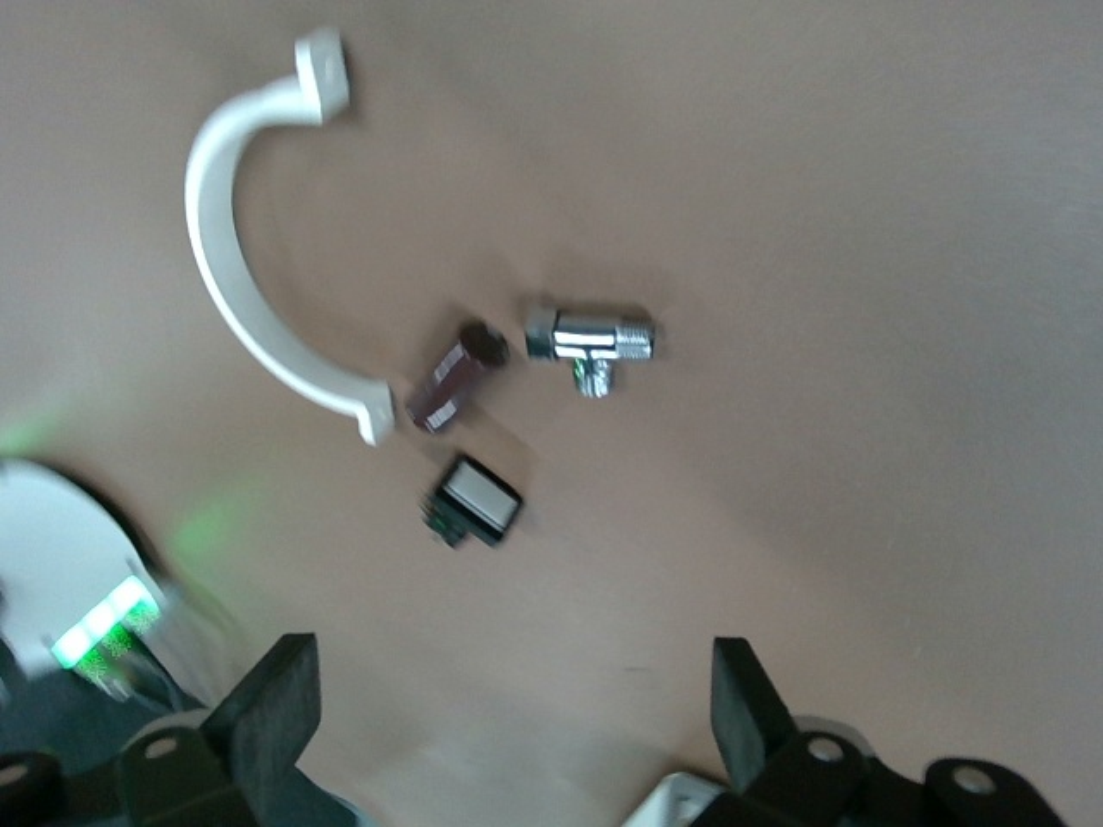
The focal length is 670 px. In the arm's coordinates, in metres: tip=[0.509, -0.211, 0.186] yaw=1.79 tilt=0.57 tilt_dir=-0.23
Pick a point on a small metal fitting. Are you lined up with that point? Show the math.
Small metal fitting: pixel (595, 343)
Spot straight below the gripper: (633, 349)
Error right in the image ≈ -0.017 m
Error up in the image ≈ 0.002 m
Image right, in the arm's axes = (cos(yaw), sin(yaw)) = (cos(1.79), sin(1.79)) = (-0.217, 0.976)
Image up, in the arm's axes = (-sin(yaw), cos(yaw)) = (-0.976, -0.217)
Move = error right × image right + error up × image up = -0.017 × (-0.217, 0.976) + 0.002 × (-0.976, -0.217) = (0.002, -0.017) m
Target = tip + move = (0.509, -0.211) + (0.002, -0.017) = (0.511, -0.228) m
Distance to move = √(0.002² + (-0.017)²) = 0.017 m
Lined up (within 0.02 m)? 0.017 < 0.02, so yes
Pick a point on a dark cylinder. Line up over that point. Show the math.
Dark cylinder: pixel (476, 354)
Spot straight below the gripper: (633, 349)
Error right in the image ≈ -0.075 m
Error up in the image ≈ -0.008 m
Image right, in the arm's axes = (cos(yaw), sin(yaw)) = (cos(1.79), sin(1.79)) = (-0.217, 0.976)
Image up, in the arm's axes = (-sin(yaw), cos(yaw)) = (-0.976, -0.217)
Move = error right × image right + error up × image up = -0.075 × (-0.217, 0.976) + (-0.008) × (-0.976, -0.217) = (0.024, -0.071) m
Target = tip + move = (0.509, -0.211) + (0.024, -0.071) = (0.533, -0.282) m
Distance to move = √(0.024² + (-0.071)²) = 0.075 m
Lined up already (within 0.02 m)? 0.075 ≥ 0.02, so no
